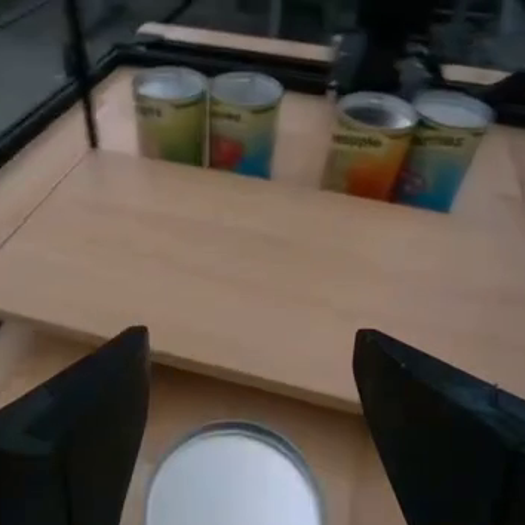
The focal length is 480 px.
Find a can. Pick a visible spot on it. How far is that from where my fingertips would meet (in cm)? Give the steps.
Where the fingertips would meet: at (262, 355), depth ≈ 11.0 cm
Can: at (230, 478), depth ≈ 17.7 cm
Ahead = object depth − fingertip depth = 17.7 − 11.0 = 6.7 cm
Right of the fingertips ≈ -0.5 cm
Down from the fingertips ≈ 5.7 cm
Total distance = √(ahead² + right² + down²) = √(6.7² + (-0.5)² + 5.7²) = 8.8 cm
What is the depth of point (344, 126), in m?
0.397
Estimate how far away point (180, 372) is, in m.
0.322
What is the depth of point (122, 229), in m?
0.361
